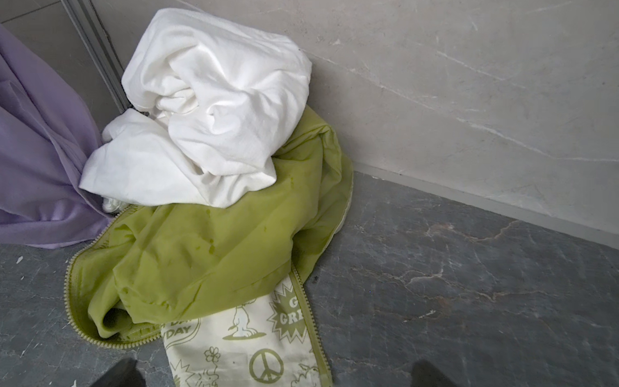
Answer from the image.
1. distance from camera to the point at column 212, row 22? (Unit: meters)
0.263 m or so.
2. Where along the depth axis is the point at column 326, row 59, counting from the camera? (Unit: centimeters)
Roughly 35.2 cm.
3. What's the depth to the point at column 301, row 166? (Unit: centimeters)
About 29.2 cm.
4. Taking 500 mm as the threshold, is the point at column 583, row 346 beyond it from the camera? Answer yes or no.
no
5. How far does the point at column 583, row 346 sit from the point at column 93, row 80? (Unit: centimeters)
Best guess: 82.1 cm.
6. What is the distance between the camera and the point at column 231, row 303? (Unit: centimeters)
About 24.0 cm.
